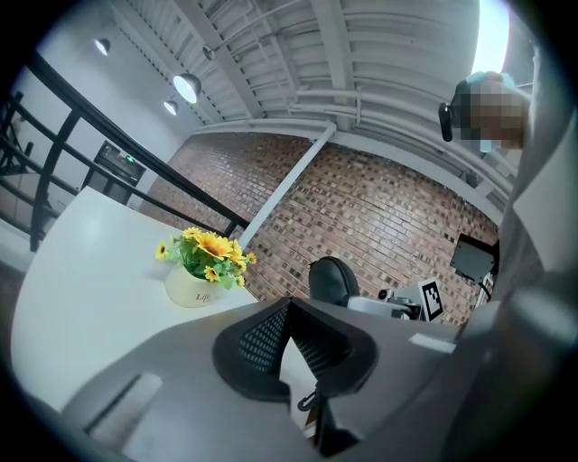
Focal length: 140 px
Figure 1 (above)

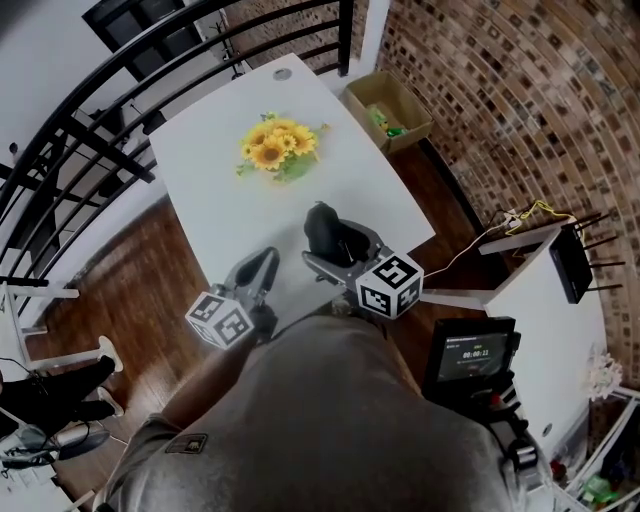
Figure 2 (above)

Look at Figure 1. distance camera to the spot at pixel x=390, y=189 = 1011 mm
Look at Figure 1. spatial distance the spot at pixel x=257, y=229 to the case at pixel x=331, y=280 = 1214 mm
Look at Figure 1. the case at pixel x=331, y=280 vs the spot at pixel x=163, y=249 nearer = The case at pixel x=331, y=280
